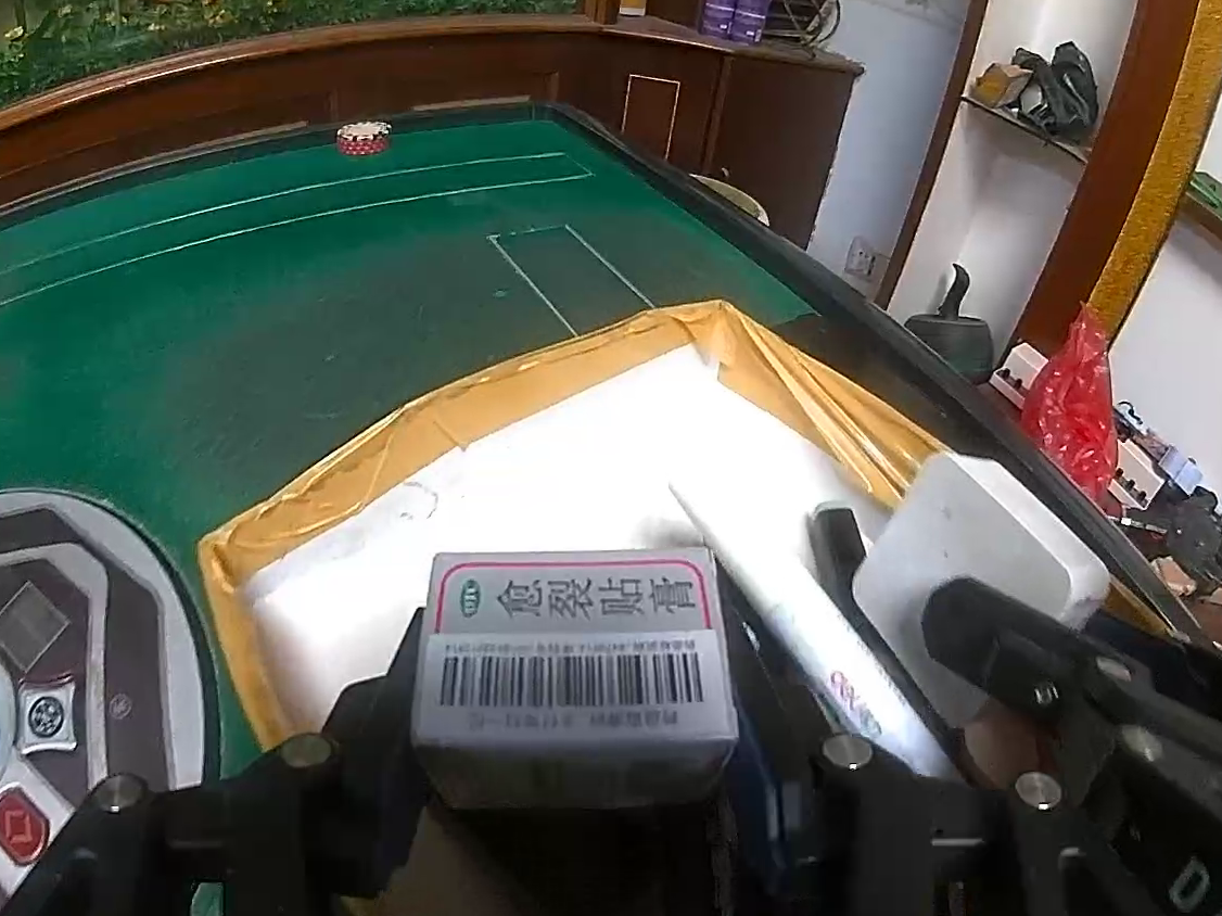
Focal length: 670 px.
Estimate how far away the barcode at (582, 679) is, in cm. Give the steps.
Physical size ≈ 3.9 cm
Edges: (440, 682), (701, 678)
Size in the image = √((701 - 440)² + (682 - 678)²) = 261 px
Depth = focal length × physical size / size in the image = 670 × 3.9 / 261 = 10.0 cm
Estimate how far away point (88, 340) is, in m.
0.26
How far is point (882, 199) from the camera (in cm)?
138.0
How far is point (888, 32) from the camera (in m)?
1.19
